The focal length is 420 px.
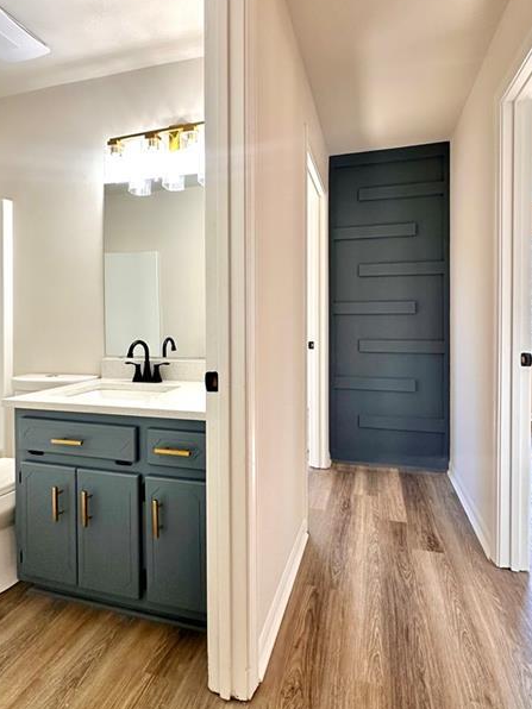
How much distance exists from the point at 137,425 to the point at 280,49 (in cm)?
154

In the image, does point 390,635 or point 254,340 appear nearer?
point 254,340

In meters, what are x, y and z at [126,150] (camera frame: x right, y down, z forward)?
(-0.73, -1.07, 2.15)

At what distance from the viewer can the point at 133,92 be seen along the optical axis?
2.14 meters

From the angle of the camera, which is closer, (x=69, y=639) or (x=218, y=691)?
(x=218, y=691)

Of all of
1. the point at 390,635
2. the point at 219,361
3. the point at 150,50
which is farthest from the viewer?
the point at 150,50

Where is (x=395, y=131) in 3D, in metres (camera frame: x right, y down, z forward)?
(0.86, -1.49, 2.69)

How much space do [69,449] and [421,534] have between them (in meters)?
1.74

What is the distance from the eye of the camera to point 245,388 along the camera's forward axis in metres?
1.25

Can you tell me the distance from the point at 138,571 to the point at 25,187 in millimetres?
2109

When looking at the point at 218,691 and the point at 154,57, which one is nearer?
the point at 218,691

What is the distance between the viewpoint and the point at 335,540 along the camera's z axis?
2197 millimetres

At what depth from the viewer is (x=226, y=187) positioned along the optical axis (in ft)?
3.92

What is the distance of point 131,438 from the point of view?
1.59 m

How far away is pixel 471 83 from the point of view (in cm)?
216

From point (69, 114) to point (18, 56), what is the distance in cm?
32

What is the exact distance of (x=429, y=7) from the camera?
162 cm

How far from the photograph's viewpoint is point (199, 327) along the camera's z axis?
2.13m

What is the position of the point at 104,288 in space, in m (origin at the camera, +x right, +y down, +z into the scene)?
(-0.87, -0.36, 2.28)

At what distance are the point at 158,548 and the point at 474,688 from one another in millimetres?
1102

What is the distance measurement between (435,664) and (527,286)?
4.83 feet

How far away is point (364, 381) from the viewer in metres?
3.18

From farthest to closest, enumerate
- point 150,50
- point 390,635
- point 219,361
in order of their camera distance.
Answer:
point 150,50 → point 390,635 → point 219,361
